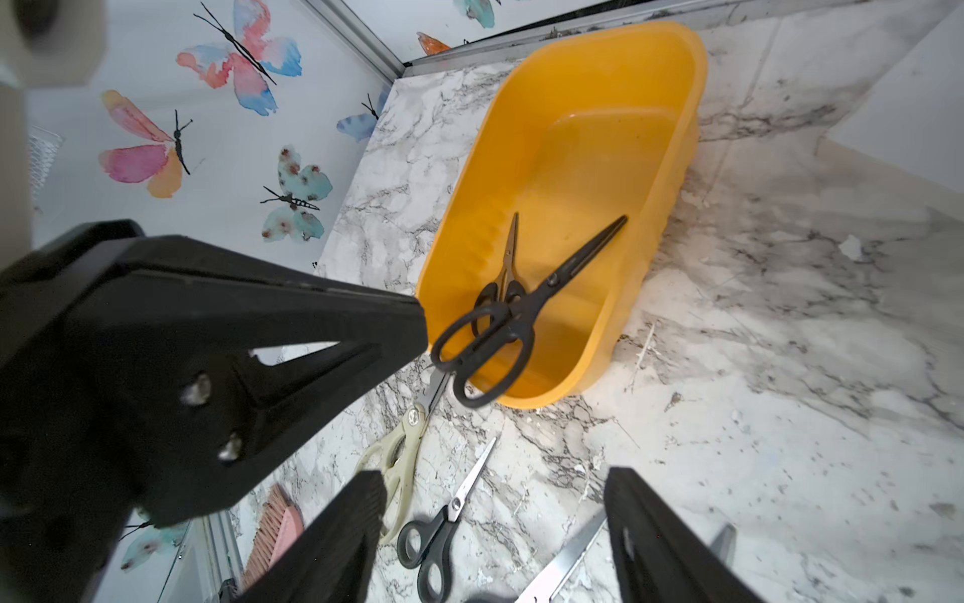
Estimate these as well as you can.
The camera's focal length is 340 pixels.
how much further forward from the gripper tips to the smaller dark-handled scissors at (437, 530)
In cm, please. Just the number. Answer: 11
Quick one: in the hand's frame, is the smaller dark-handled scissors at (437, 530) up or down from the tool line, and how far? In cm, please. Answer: down 20
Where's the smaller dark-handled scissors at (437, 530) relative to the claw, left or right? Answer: left
